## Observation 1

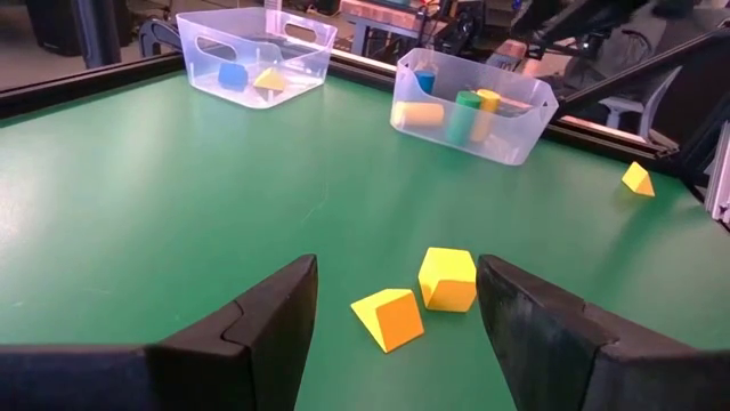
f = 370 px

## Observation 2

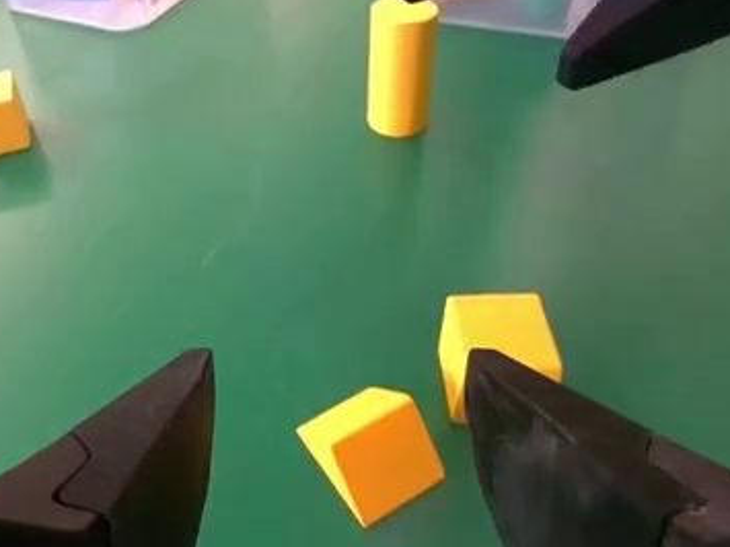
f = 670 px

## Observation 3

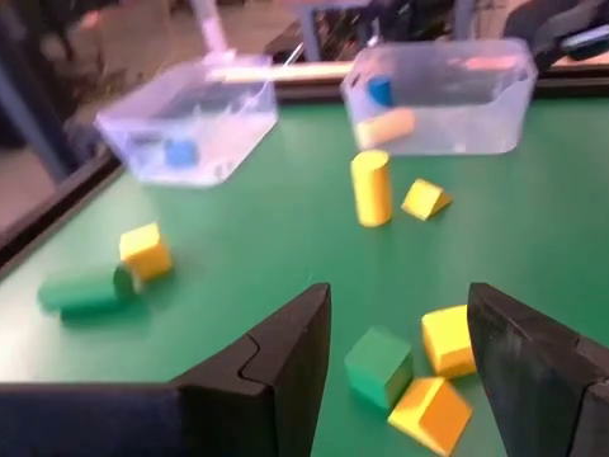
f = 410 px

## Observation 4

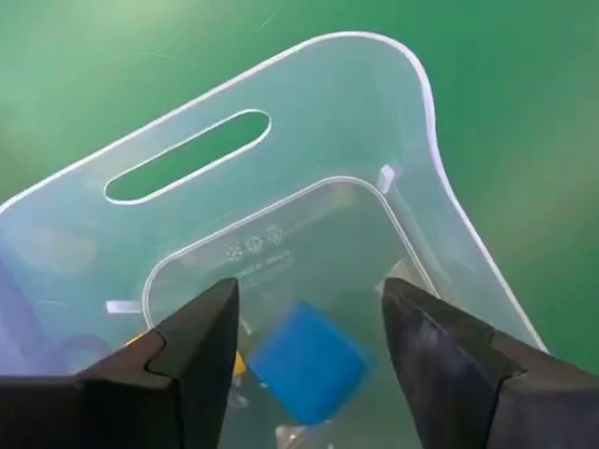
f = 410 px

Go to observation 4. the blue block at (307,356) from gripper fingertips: 4 centimeters
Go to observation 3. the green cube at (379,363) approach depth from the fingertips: 10 centimeters
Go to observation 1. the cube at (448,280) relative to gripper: right 4 centimeters; down 7 centimeters; forward 11 centimeters
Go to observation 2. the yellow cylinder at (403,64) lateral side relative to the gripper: right
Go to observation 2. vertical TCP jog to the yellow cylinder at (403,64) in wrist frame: up 4 centimeters
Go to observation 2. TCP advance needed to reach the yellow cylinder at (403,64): 22 centimeters
